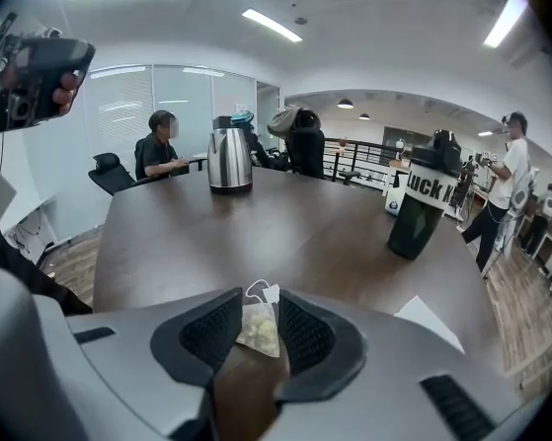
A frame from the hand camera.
**Give the pixel coordinates of the small pyramid tea bag.**
(258, 330)

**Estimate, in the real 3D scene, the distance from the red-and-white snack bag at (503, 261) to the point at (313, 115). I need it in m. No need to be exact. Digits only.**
no red-and-white snack bag visible

**What is the depth value of the point at (147, 130), in m? No need to be exact. Digits only.**
1.6

**What's the distance to the point at (188, 111) from the camera position, in m? No need to be exact. Digits only.**
2.0

